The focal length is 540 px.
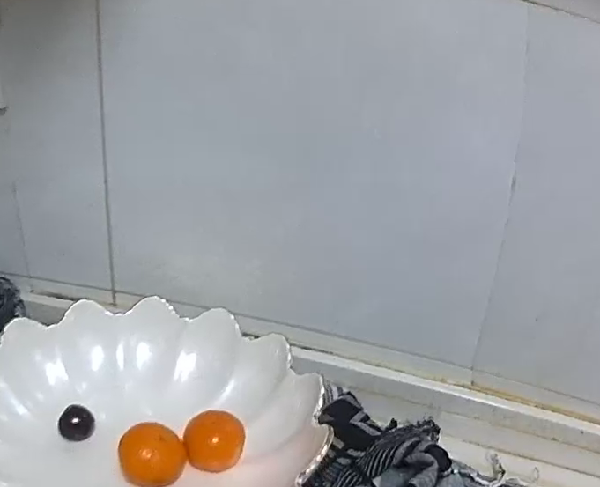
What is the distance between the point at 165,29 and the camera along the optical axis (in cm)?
41.4

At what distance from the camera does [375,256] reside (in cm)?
43.7

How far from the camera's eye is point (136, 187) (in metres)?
0.466

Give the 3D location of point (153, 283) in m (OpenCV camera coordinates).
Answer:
(-0.136, 0.036, 0.493)

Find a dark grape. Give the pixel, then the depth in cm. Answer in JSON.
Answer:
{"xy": [76, 423], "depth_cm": 36.3}

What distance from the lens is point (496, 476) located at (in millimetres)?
394

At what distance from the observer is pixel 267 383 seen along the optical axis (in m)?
0.420

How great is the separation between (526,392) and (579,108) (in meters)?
0.238

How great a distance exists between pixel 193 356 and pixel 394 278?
0.598ft

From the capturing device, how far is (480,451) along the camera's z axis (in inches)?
17.14

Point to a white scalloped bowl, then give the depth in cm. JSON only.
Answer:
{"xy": [13, 387], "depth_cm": 37.7}

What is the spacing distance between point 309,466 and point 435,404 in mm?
177

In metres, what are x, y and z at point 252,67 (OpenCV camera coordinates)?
(-0.030, -0.139, 0.411)

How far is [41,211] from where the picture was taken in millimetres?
494

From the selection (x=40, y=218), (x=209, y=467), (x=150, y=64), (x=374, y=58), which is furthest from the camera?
(x=40, y=218)

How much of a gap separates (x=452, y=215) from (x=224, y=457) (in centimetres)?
24.9

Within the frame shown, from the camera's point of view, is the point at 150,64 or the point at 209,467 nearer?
the point at 209,467

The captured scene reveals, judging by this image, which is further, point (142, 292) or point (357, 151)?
point (142, 292)

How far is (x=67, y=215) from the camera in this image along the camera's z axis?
19.31 inches
